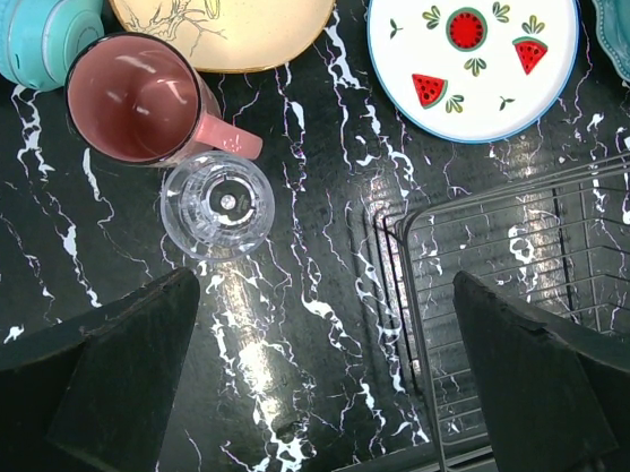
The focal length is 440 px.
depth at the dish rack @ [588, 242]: 46.5 centimeters
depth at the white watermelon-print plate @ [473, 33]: 42.0 centimeters
